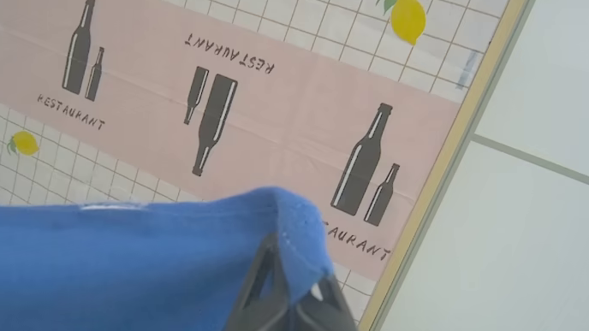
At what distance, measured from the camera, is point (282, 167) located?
724mm

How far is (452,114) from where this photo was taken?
25.33 inches

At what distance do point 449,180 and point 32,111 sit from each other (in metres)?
0.86

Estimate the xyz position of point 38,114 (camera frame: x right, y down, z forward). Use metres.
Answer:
(-0.535, -0.108, 0.871)

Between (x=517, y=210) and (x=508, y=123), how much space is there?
160 millimetres

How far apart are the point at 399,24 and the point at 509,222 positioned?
0.42m

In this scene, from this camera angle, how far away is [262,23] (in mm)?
721

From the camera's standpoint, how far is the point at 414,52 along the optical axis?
65.5 cm

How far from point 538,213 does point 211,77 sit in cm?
63.5

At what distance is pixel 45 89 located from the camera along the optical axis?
86.1 centimetres

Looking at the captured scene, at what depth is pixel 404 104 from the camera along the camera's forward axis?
0.66 m

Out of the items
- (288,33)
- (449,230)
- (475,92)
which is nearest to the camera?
(475,92)

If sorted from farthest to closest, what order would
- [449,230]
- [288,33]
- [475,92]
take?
[449,230] > [288,33] > [475,92]

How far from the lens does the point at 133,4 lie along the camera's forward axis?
789 mm

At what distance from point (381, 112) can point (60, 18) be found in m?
0.65

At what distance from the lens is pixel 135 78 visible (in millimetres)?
797

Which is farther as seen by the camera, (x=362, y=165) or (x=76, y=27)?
(x=76, y=27)

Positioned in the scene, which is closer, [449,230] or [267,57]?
[267,57]

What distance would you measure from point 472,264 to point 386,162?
30.6 cm

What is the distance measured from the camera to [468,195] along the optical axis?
80.7 centimetres

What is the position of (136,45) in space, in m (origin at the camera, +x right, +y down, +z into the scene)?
(-0.292, -0.221, 0.793)

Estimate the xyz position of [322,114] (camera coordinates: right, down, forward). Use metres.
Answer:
(0.045, -0.082, 0.699)

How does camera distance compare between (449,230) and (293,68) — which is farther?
(449,230)
